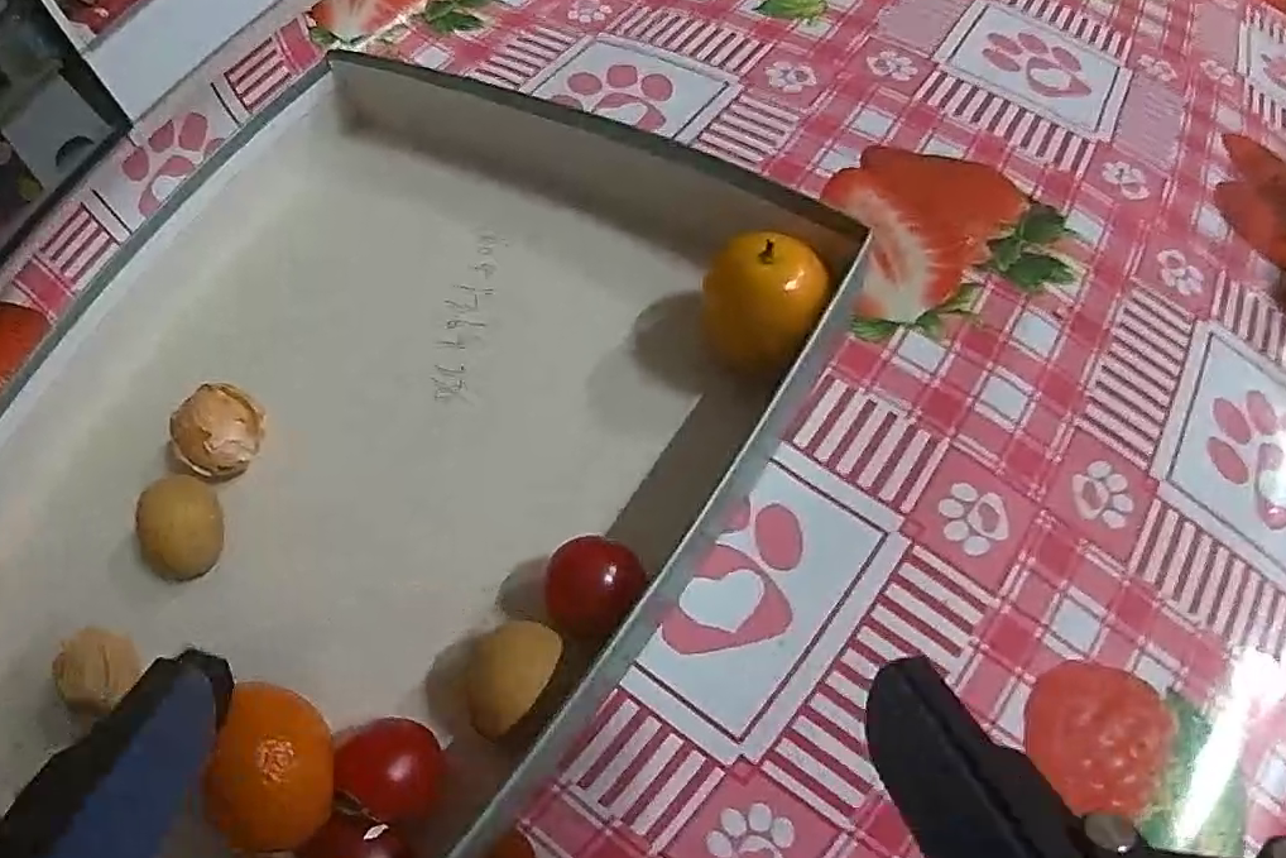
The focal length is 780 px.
The distance from the camera to the red tomato at (594, 583) is 0.163 m.
Measured across, the red tomato at (594, 583) comes to 0.020 m.
A straight line from the red tomato at (594, 583) to the red strawberry-and-paw-print cloth at (1057, 542) would be 0.118 m long.
The range from the camera to the tangerine at (272, 753) is 0.147 m.
The distance between the lens and the red strawberry-and-paw-print cloth at (1057, 542) is 0.161 m.
